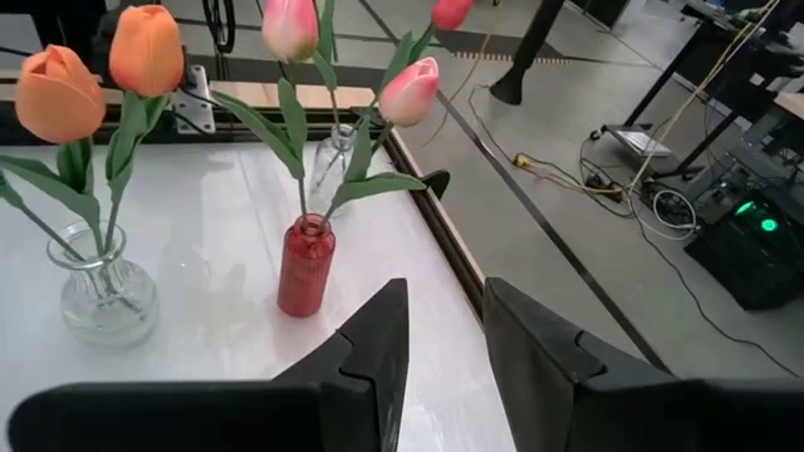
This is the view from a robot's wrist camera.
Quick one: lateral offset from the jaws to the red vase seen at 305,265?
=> 11.4 centimeters left
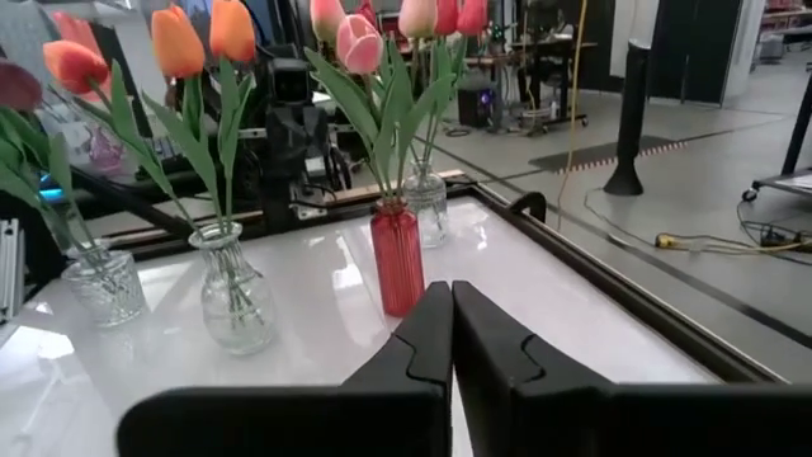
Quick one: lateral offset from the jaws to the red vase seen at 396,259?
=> 2.9 centimeters left
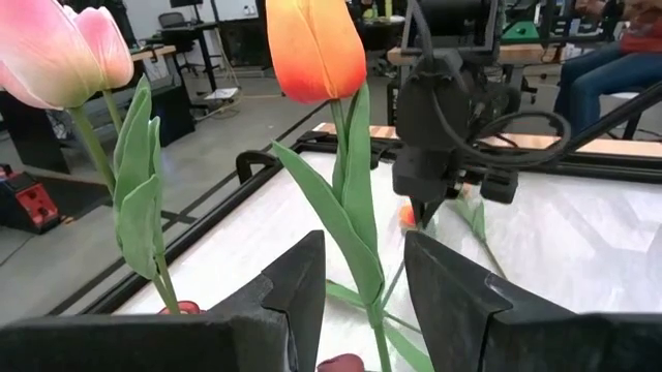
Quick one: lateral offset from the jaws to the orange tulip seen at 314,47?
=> 1.7 centimeters left
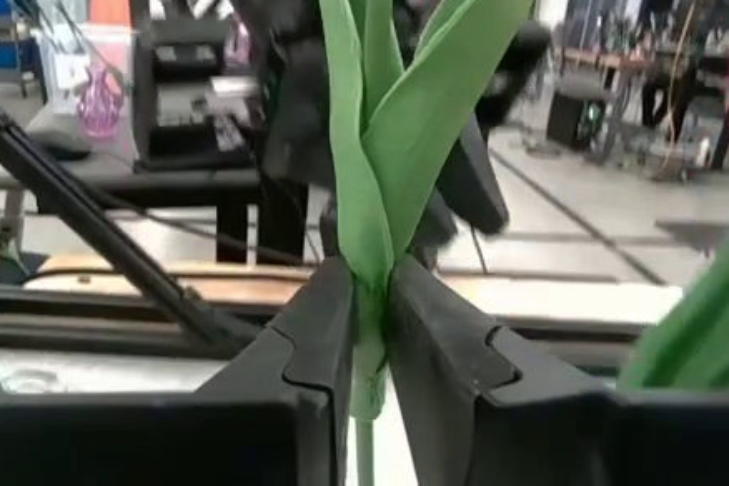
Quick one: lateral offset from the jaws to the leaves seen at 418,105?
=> 1.0 centimeters right
